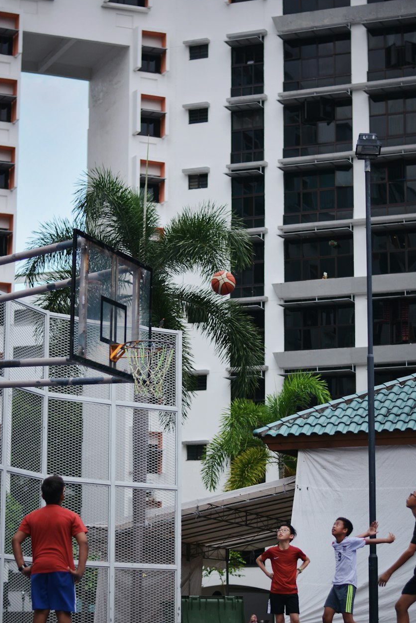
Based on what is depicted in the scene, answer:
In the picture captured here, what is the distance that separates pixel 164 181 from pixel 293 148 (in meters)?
7.09

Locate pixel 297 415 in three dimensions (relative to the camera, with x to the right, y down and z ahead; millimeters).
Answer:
(1766, 2055, 21976)

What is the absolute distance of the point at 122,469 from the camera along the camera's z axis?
18491 millimetres

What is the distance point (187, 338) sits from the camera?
30192mm

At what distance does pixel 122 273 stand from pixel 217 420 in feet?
141

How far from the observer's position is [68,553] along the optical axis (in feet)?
34.2

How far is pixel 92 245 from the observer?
13.0m

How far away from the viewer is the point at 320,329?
184 ft

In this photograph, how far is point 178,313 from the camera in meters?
26.5

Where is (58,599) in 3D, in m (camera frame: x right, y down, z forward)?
(-1.38, 2.66, 10.22)

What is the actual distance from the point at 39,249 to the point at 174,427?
307 inches

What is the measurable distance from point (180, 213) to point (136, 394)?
38.6 m

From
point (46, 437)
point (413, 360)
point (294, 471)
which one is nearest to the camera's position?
point (46, 437)

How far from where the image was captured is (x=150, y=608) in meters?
18.4

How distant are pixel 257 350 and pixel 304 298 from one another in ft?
98.6

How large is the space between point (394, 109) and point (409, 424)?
1588 inches

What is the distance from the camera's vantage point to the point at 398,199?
56.5 m

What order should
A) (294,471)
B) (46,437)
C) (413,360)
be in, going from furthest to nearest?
1. (413,360)
2. (294,471)
3. (46,437)

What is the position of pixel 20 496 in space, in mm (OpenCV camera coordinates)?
(-2839, 2797, 16730)

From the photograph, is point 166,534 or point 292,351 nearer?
point 166,534

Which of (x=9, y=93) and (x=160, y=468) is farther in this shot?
(x=9, y=93)

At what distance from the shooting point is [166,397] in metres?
19.7

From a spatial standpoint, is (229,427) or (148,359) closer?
(148,359)
